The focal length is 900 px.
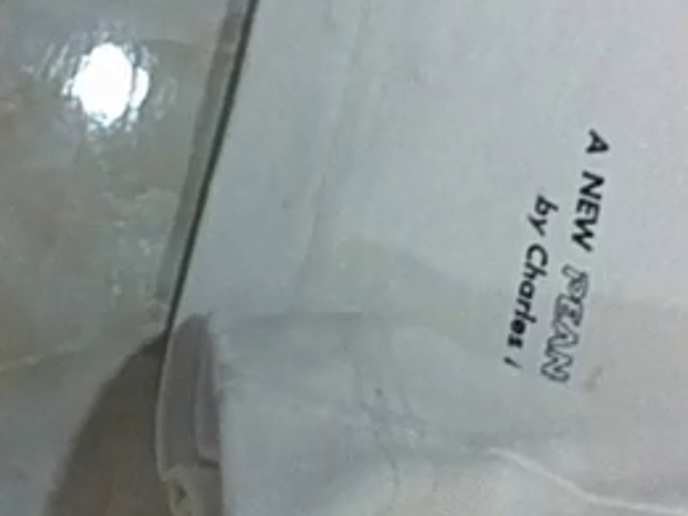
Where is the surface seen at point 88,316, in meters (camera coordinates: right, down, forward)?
(-0.040, 0.010, 0.139)

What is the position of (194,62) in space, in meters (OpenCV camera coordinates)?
(-0.025, -0.032, 0.145)

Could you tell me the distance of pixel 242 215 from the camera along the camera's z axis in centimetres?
14.7

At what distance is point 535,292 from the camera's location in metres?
0.168

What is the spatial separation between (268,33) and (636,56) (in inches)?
3.14

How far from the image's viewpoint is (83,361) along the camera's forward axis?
0.455ft

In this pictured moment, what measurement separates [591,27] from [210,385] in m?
0.102

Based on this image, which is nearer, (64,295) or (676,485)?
(64,295)

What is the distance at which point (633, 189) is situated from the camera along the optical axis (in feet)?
0.585

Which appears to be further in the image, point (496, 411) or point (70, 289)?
point (496, 411)

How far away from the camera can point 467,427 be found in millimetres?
160

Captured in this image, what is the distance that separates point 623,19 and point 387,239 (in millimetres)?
71

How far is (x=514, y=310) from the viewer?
0.547 feet

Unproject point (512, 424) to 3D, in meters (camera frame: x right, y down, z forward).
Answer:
(0.031, 0.031, 0.165)

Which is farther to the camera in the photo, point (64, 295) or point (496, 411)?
point (496, 411)

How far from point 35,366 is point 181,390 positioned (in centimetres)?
2.4

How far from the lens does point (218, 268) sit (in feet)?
0.479

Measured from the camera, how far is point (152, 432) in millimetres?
143

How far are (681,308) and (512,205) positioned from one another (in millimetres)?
49

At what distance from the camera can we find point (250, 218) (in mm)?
148

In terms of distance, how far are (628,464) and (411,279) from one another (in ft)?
0.209
